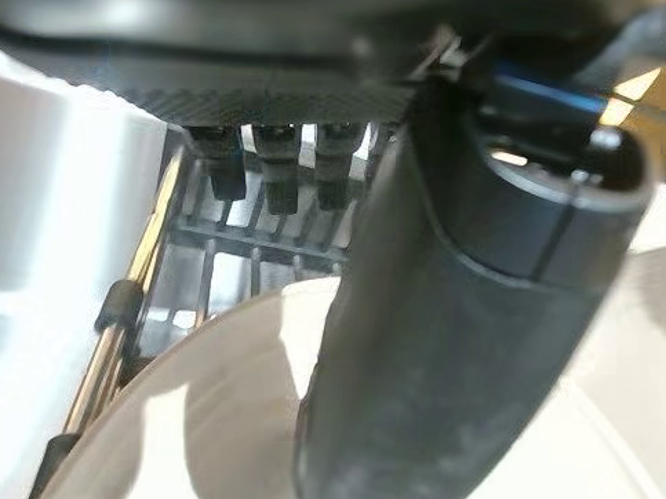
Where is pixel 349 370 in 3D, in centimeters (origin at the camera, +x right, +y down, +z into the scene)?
(0.3, 2.1, 7.2)

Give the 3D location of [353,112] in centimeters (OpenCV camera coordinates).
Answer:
(0.4, -2.5, 7.7)

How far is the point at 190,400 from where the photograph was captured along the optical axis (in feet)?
0.413

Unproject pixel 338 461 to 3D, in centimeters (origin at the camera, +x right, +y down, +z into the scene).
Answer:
(0.1, 4.1, 8.2)

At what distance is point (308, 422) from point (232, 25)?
7.3 cm

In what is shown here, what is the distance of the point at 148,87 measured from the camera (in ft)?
0.217

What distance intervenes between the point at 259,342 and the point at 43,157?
228mm

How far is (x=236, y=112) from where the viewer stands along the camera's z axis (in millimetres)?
77

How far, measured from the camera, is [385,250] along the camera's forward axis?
0.061 meters

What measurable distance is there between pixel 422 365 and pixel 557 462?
14.9cm

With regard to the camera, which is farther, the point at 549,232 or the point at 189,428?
the point at 189,428

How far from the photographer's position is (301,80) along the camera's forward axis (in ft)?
0.207

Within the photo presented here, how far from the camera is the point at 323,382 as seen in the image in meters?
0.079

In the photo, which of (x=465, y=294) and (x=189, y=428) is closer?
(x=465, y=294)

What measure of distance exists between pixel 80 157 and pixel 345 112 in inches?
10.29

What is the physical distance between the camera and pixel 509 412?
64mm

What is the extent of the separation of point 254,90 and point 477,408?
0.196ft

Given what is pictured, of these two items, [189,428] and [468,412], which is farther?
[189,428]

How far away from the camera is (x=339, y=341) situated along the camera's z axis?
0.073m

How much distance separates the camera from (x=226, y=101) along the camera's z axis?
0.235ft

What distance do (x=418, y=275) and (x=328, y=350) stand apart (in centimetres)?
2.8
